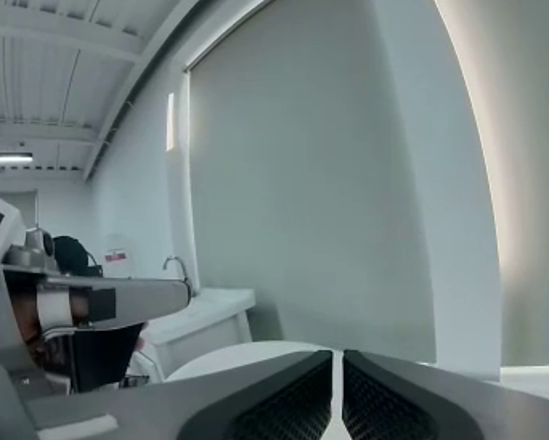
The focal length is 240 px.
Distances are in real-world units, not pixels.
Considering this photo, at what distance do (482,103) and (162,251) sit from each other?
79.05 inches

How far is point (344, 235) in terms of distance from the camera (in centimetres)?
94.7

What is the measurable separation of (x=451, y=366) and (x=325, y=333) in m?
0.582

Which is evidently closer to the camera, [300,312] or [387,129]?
[387,129]

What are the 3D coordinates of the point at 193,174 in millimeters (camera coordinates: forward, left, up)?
(1716, 569, 317)

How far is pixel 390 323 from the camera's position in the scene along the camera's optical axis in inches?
32.08

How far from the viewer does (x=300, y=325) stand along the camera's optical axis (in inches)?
44.06

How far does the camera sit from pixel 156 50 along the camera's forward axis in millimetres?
1734

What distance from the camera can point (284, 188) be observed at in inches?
45.32

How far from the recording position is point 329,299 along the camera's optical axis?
1003mm

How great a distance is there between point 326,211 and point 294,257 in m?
0.278

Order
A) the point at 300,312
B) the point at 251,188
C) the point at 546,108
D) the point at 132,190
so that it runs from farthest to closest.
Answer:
the point at 132,190 > the point at 251,188 > the point at 300,312 > the point at 546,108

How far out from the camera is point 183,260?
1666mm

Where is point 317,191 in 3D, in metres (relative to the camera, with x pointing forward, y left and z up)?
(1.029, -0.179, 0.122)

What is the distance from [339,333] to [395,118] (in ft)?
3.019

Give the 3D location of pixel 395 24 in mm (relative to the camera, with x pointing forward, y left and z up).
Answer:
(639, -371, 682)

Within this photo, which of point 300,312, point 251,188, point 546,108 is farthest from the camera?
point 251,188

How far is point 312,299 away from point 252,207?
56.4 cm

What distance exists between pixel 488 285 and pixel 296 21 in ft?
4.778

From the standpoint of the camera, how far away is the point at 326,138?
0.990 m

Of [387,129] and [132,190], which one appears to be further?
[132,190]

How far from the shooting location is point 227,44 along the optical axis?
4.878ft

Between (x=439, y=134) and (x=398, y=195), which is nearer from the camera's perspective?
(x=439, y=134)
